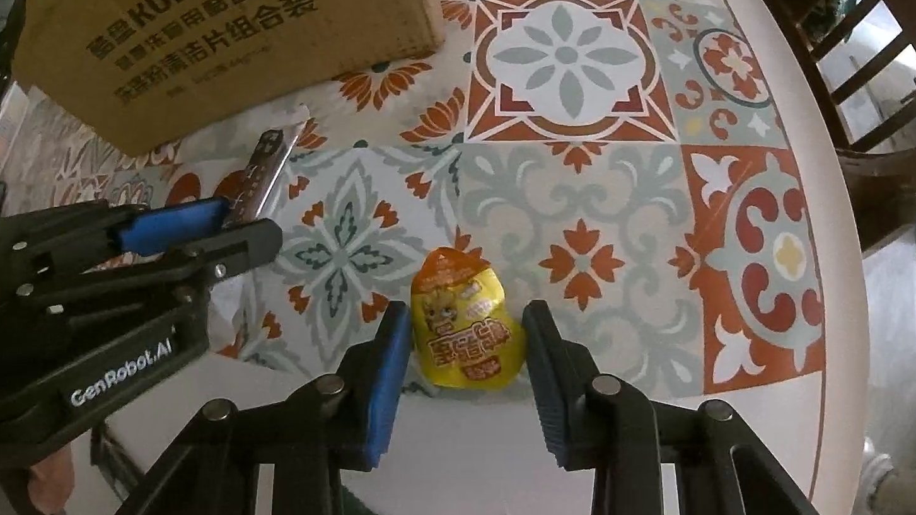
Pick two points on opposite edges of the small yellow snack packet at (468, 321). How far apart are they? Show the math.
True size ≈ 4.2 cm
Edges: (468, 252), (468, 389)
Apparent size = 389 − 252 = 137 px
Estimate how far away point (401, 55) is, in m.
0.174
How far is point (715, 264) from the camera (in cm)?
12.1
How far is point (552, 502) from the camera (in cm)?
10.0
